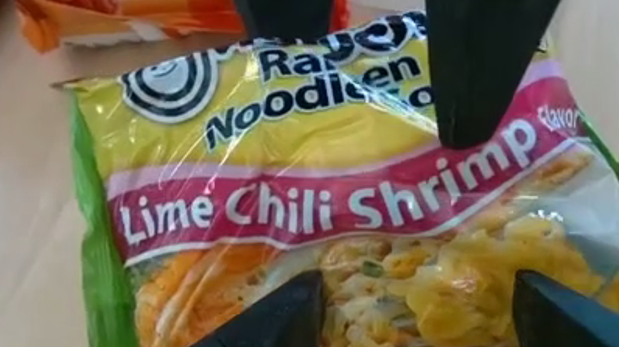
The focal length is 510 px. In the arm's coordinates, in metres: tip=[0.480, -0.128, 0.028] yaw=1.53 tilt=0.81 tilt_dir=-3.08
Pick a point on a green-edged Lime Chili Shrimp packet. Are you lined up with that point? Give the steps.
Green-edged Lime Chili Shrimp packet: at (364, 227)
Spot straight below the gripper: (415, 295)
Gap right in the picture ~ -0.012 m
Gap up in the picture ~ 0.015 m
Picture right, in the arm's axes = (cos(yaw), sin(yaw)) = (cos(1.53), sin(1.53)) = (0.041, 0.999)
Picture up, in the arm's axes = (-sin(yaw), cos(yaw)) = (-0.999, 0.041)
Move = gap right * picture right + gap up * picture up = -0.012 * (0.041, 0.999) + 0.015 * (-0.999, 0.041) = (-0.015, -0.011) m
New position = tip + move = (0.480, -0.128) + (-0.015, -0.011) = (0.465, -0.139) m
Length of the move = sqrt((-0.015)**2 + (-0.011)**2) = 0.019 m
Lined up (within 0.02 m)? 0.019 < 0.02, so yes
